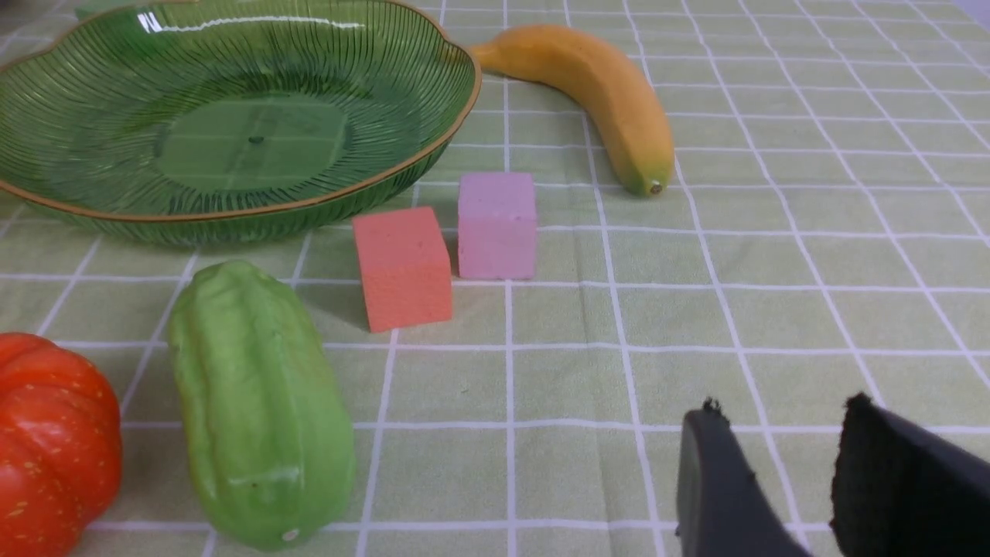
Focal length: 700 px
Operator: If you read the image row by row starting at the top edge, which of the orange cube near (404, 257) or the gourd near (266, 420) comes up first?
Robot: the orange cube
Operator: Want the gourd farther from the image centre? Push it from which side, right or left?
Robot: right
Operator: In a y-up frame laid over the photo, is the y component of the offset vector from the orange cube near (404, 257) toward the gourd negative or positive?
Robot: negative
